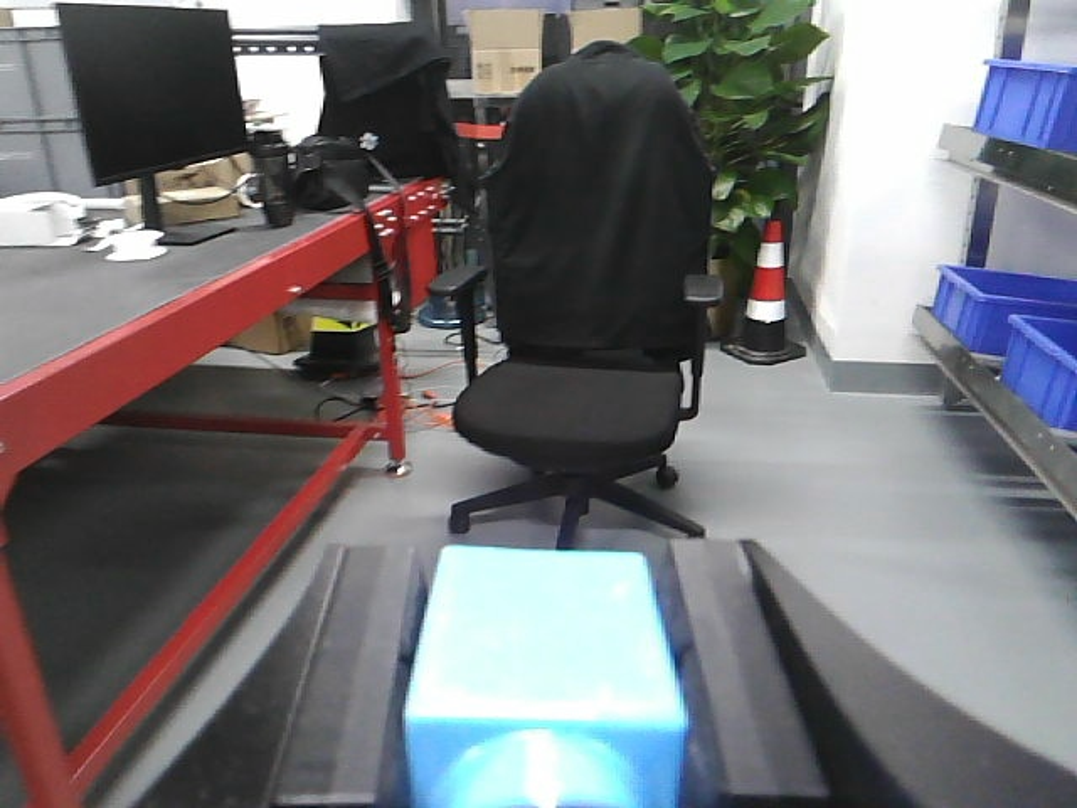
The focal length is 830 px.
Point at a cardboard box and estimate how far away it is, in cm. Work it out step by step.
Pixel: (507, 34)
Endpoints: (472, 51), (541, 51)
Apparent size = 541 - 472 = 69 px
Actual size ~ 26.6 cm
Depth = focal length * actual size / apparent size = 830 * 26.6 / 69 = 320.0 cm
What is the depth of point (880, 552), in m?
1.93
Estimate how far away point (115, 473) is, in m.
2.42
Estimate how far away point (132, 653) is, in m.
1.68
